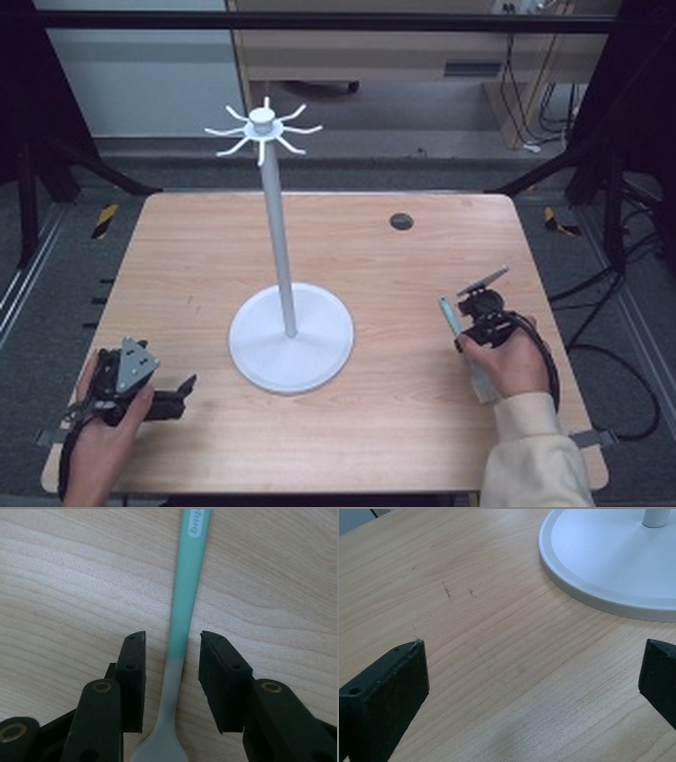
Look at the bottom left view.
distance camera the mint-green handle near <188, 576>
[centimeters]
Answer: approximately 12.2cm
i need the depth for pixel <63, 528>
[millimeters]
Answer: approximately 123mm
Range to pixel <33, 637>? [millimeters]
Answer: approximately 122mm
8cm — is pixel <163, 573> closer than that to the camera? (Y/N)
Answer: N
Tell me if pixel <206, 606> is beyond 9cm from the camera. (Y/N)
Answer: Y
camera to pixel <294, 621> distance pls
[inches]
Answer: approximately 5.2in
